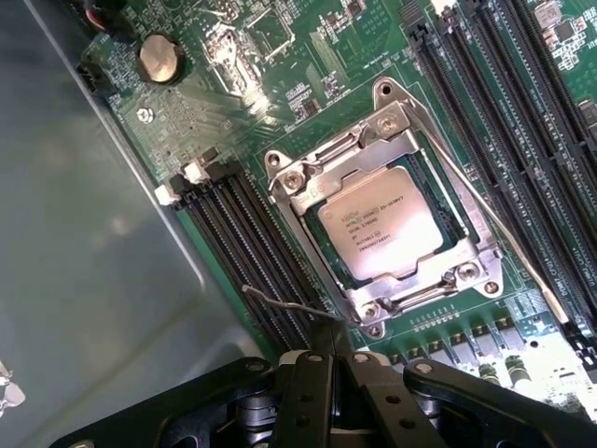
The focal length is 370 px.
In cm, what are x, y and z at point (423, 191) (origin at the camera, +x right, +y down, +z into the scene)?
(5.0, -1.5, 14.7)

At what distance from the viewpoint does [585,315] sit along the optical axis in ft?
0.474

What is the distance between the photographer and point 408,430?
7.1 centimetres

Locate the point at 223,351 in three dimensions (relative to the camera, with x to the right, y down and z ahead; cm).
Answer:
(-3.7, 6.1, 18.2)

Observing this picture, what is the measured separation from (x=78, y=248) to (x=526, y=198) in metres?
0.172

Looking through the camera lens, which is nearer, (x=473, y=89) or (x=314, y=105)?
(x=473, y=89)

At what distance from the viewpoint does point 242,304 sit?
19.3cm

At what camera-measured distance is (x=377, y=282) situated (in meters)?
0.162

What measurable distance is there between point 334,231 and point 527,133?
0.082 meters

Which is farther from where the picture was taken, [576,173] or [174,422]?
[576,173]

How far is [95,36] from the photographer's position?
0.612ft

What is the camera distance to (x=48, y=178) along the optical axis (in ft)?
0.462

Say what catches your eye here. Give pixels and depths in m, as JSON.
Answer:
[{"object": "silver cpu cover", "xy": [341, 154], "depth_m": 0.152}]

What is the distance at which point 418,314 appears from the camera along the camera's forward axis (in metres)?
0.168

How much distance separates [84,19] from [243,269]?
15.2 centimetres

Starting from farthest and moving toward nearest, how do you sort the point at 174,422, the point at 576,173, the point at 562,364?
the point at 562,364
the point at 576,173
the point at 174,422

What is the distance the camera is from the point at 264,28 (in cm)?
15.3

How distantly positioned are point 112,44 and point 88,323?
0.131 metres
